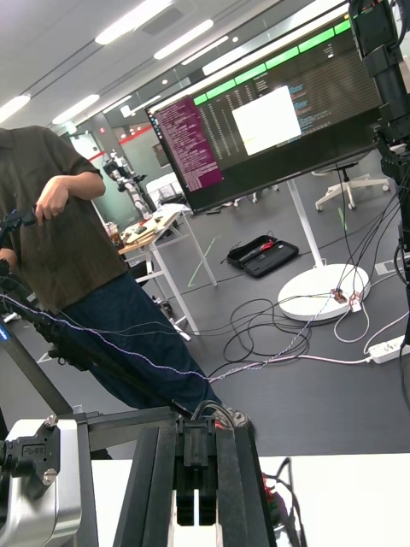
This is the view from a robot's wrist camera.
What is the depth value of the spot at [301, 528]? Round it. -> I'd estimate 35 centimetres.
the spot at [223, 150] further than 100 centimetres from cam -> Yes
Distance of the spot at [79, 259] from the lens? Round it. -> Estimated at 129 centimetres.
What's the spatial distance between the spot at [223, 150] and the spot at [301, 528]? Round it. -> Roughly 157 centimetres.
